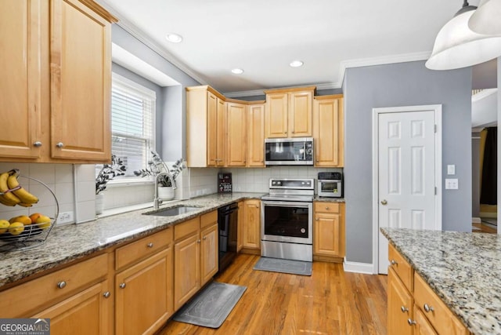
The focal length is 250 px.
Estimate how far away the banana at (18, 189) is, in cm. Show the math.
Opposite edges: (10, 171), (34, 204)
Actual size ≈ 21.9 cm
Size in pixels = √((34 − 10)² + (204 − 171)²) = 41 px
Distance = focal length × actual size / size in pixels = 250 × 21.9 / 41 = 133.5 cm
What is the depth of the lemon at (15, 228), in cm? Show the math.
Opposite edges: (8, 228), (24, 228)
Actual size ≈ 7.9 cm
Size in pixels = 24 − 8 = 16 px
Distance = focal length × actual size / size in pixels = 250 × 7.9 / 16 = 123.4 cm
